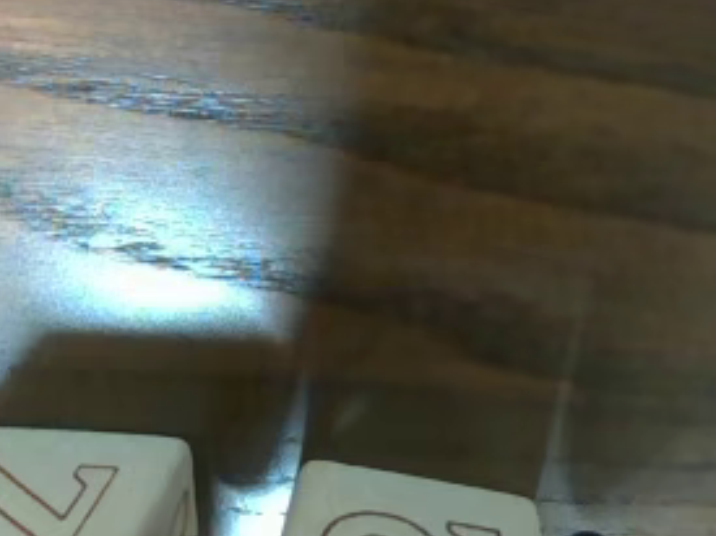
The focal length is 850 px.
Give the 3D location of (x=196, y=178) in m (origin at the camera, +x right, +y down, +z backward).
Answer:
(-0.018, -0.010, -0.093)

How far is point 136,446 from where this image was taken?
0.336ft

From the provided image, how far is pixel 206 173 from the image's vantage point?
0.092 meters

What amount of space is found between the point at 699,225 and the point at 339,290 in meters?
0.040

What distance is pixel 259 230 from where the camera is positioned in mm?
94

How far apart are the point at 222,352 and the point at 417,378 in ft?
0.076

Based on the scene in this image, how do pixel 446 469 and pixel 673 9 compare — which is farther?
pixel 446 469

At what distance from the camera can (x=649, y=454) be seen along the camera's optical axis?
9.9 cm

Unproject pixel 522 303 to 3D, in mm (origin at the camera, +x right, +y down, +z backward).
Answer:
(18, 4, -94)

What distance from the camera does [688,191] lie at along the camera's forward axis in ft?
0.289

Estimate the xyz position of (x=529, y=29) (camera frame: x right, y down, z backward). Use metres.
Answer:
(0.017, -0.024, -0.084)

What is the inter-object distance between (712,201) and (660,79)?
14 millimetres

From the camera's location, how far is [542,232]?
0.091m

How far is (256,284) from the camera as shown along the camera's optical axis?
0.316 ft

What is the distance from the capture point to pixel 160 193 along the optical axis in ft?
0.308

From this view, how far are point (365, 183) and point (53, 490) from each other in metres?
0.049

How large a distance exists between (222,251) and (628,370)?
48 millimetres

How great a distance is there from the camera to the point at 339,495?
0.096 m
